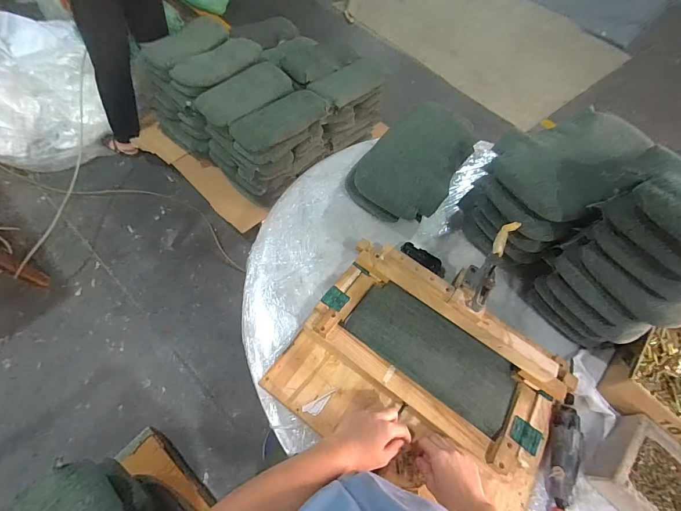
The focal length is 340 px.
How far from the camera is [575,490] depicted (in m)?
0.638

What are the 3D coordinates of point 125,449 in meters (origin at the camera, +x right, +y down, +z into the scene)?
(-0.702, 0.635, 1.117)

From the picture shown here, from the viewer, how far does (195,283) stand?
162.1cm

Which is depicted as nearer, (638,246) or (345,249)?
(638,246)

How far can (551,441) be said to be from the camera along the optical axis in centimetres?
69.3

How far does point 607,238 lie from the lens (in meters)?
0.639

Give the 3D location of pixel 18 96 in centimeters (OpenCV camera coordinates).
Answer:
(-164.7, -81.2, 174.5)

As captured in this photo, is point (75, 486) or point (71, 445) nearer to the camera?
point (75, 486)

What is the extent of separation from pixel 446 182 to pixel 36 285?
1.763 m

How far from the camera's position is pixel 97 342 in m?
1.419

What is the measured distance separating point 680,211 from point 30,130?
8.246 feet

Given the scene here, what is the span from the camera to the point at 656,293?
587mm

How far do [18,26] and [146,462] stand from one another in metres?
2.204

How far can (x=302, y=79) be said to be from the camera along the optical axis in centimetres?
172.1

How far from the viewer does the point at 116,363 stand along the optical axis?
140.2cm

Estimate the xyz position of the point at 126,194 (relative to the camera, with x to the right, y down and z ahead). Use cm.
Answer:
(-116.0, -33.0, 185.4)

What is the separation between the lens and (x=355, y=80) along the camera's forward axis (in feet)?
5.777

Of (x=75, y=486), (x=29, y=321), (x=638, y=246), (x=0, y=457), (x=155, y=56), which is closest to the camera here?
(x=638, y=246)

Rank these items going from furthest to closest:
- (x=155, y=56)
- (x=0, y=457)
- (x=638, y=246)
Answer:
(x=155, y=56), (x=0, y=457), (x=638, y=246)

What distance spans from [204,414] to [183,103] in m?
1.463

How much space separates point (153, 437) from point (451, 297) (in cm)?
113.6

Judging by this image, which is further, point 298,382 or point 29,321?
point 29,321

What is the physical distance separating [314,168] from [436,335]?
636mm
